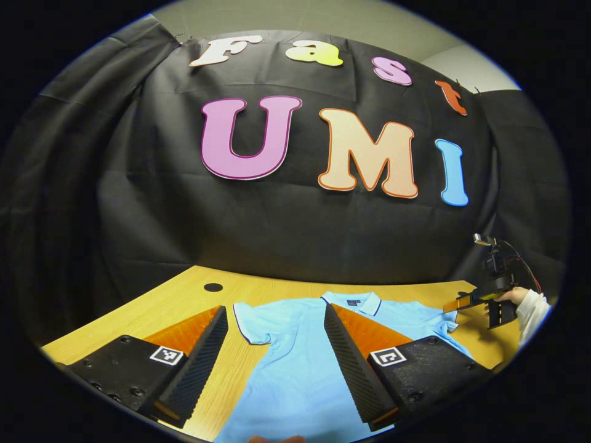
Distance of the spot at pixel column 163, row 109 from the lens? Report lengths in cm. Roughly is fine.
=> 49 cm.
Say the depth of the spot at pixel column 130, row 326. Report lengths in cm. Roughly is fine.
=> 22 cm.
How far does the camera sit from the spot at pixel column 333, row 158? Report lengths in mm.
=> 538 mm.
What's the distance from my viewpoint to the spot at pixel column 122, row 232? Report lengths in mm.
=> 504 mm.
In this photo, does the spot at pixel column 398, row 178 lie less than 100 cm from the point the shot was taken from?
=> Yes.
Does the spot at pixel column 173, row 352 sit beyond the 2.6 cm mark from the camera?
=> Yes.
